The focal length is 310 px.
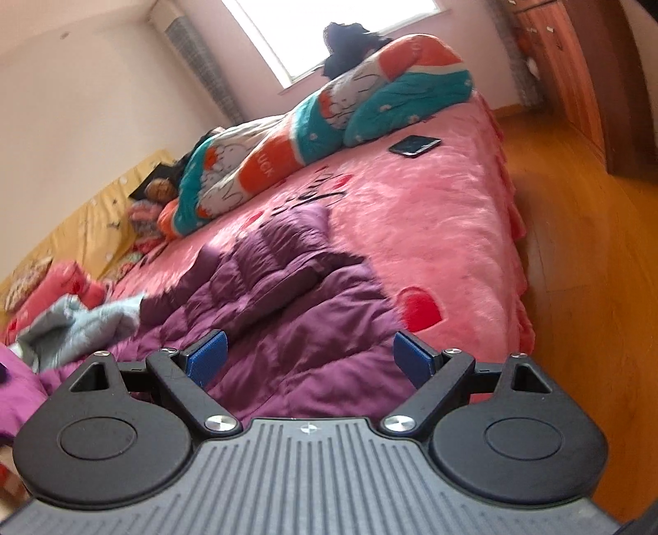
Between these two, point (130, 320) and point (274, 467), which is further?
point (130, 320)

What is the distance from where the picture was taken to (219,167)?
101.2 centimetres

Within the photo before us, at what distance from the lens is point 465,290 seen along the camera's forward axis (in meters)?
0.182

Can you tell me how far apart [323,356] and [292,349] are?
0.091 ft

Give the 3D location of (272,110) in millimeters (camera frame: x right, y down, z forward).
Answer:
(-437, -1327, 2164)

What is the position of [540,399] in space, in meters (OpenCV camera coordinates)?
(0.054, 0.031, 0.059)

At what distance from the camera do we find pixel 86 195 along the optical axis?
1433 mm

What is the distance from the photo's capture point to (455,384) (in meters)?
0.075

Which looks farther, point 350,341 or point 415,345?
point 350,341

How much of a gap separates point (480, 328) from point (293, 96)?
2367mm

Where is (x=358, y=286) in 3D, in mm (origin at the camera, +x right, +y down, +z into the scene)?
(20, 6, 189)

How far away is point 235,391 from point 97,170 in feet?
6.881

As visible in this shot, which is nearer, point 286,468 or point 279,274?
point 286,468

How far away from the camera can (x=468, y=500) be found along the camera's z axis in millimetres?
37

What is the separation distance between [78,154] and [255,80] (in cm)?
144.3

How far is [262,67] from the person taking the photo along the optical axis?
6.329 feet

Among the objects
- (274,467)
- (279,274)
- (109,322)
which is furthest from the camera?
(109,322)

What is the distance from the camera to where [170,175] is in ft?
5.011

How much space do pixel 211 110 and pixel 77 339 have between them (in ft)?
8.031

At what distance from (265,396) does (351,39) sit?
1.037 m

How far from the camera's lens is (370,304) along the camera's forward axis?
0.569 ft

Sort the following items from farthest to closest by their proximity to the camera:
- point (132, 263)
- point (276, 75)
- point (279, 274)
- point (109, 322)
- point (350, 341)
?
1. point (276, 75)
2. point (132, 263)
3. point (109, 322)
4. point (279, 274)
5. point (350, 341)

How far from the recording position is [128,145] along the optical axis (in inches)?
66.14
